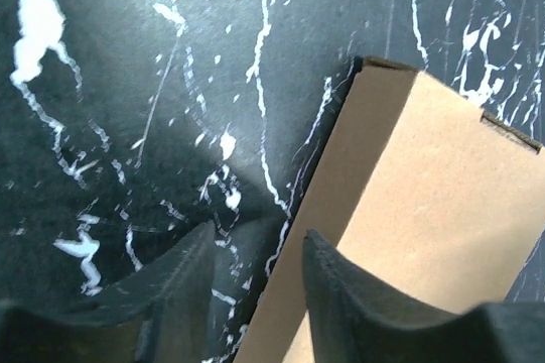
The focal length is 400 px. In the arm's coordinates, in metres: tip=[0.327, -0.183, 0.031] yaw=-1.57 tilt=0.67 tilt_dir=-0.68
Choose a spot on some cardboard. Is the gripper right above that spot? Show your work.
Cardboard: at (431, 194)
Spot straight below the gripper: (242, 222)
Offset right in the image ≈ 0.064 m
Offset up in the image ≈ 0.014 m
Image right, in the arm's axes = (cos(yaw), sin(yaw)) = (cos(-1.57), sin(-1.57)) = (0.001, -1.000)
Image up, in the arm's axes = (-sin(yaw), cos(yaw)) = (1.000, 0.001)
Move = offset right × image right + offset up × image up = 0.064 × (0.001, -1.000) + 0.014 × (1.000, 0.001) = (0.014, -0.064) m
Target = tip + move = (0.327, -0.183) + (0.014, -0.064) = (0.341, -0.247) m
Distance to move = √(0.014² + (-0.064)²) = 0.066 m
Lined up (within 0.02 m)? 0.066 ≥ 0.02, so no
